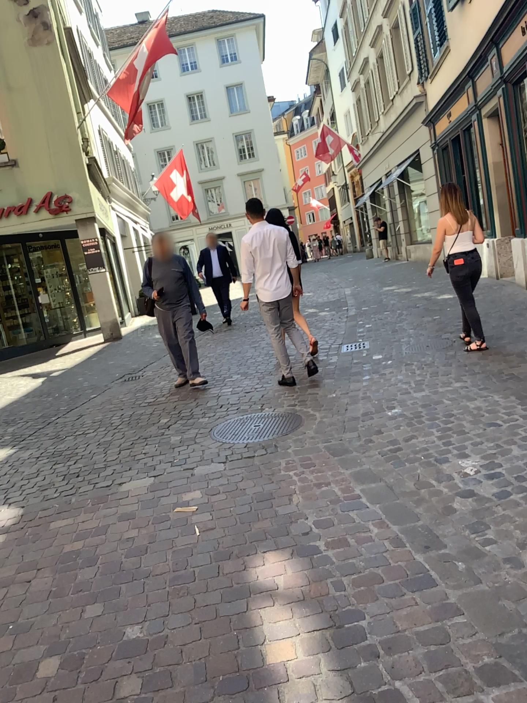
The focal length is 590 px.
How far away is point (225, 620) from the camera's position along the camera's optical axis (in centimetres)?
217

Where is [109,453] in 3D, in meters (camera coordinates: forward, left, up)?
(4.38, 1.15, -0.77)

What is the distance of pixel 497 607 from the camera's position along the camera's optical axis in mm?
2037

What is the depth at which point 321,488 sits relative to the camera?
126 inches

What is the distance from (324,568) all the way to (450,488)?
89 cm

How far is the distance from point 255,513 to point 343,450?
3.06ft

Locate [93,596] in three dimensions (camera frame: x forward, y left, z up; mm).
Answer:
(2486, 723, -1041)

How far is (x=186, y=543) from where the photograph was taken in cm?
281

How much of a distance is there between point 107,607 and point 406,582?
3.93 ft

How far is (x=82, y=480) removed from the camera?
392cm

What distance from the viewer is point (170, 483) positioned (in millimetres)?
3596

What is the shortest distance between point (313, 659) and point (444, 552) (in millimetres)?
795

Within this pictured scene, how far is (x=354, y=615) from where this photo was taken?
210 cm

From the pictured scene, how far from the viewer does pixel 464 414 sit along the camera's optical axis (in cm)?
390

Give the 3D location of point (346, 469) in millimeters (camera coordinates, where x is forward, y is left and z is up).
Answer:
(3432, -474, -700)

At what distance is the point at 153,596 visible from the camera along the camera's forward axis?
241cm
